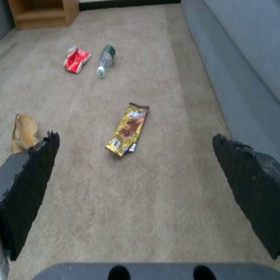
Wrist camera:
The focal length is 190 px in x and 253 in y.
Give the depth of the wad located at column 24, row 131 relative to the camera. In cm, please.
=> 57.4 centimetres.
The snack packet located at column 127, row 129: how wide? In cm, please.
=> 7.4 centimetres.
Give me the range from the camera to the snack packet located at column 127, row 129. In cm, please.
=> 60.4 centimetres.
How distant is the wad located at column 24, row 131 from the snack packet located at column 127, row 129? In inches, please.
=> 12.5 inches.
